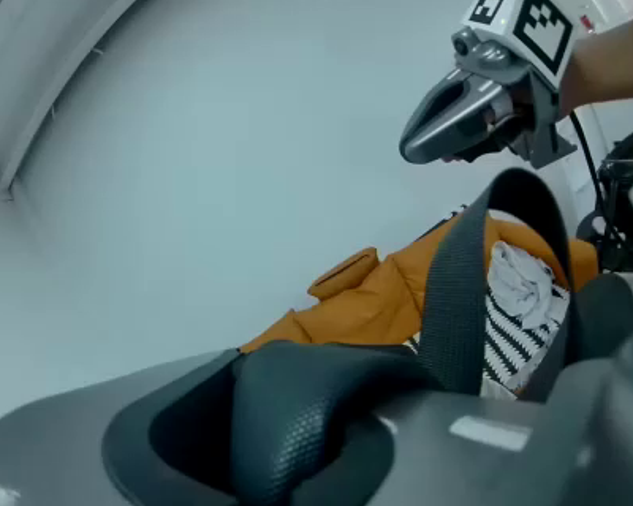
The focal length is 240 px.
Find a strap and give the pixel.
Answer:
[288,430]

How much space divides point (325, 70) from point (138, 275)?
1.621 metres

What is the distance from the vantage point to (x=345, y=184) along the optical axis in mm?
1192

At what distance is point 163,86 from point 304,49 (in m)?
0.810

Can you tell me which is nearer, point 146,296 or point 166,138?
point 166,138

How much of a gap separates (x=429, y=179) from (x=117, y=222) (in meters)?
1.820

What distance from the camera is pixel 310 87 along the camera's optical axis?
3.493ft

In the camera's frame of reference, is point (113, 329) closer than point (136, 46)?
No

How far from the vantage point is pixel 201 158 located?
1.100 metres

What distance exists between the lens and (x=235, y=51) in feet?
3.201

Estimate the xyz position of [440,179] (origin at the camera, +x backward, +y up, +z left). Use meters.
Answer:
(-1.217, 0.368, -0.659)

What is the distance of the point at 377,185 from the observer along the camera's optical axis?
47.42 inches

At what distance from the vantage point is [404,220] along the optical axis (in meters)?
1.253

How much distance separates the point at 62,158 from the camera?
98.1cm

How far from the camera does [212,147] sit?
1.092 m

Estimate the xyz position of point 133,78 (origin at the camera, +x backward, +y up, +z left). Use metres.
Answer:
(-0.932, 1.069, 1.022)

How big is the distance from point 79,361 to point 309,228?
1768 mm
